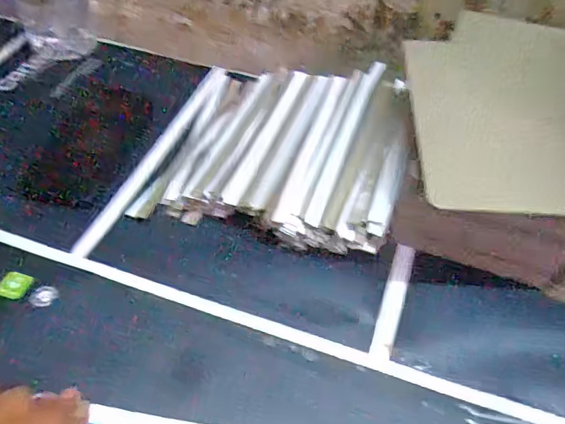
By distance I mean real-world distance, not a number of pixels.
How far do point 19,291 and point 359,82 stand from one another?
0.400m

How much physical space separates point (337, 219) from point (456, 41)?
9.77 inches

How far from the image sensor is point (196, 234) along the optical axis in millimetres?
485

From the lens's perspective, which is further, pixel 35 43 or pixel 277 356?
pixel 35 43

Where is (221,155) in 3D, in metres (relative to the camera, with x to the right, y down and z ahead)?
(-0.063, -0.058, 0.513)

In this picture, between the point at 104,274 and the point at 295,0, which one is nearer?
the point at 104,274

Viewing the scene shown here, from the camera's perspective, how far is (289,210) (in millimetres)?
441

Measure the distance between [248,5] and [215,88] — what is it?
5.15 inches

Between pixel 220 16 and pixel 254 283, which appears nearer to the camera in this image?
pixel 254 283

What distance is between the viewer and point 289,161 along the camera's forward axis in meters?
0.489

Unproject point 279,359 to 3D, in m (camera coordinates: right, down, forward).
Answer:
(-0.002, 0.120, 0.405)

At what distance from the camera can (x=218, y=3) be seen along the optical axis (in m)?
0.662

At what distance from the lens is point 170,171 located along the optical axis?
0.518 metres

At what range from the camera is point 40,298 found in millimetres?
426

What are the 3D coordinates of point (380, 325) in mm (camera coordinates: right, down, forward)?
(83, 96, 422)

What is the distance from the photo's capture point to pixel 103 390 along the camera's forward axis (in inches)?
15.72

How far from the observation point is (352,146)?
19.44 inches

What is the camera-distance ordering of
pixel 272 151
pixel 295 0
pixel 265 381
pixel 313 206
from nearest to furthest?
pixel 265 381 < pixel 313 206 < pixel 272 151 < pixel 295 0

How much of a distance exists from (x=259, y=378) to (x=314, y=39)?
1.478 feet

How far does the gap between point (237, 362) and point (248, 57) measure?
1.460 feet

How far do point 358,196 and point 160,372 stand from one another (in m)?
0.228

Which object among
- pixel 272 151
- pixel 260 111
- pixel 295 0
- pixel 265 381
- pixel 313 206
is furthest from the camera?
pixel 295 0

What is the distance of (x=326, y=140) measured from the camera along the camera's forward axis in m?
0.500
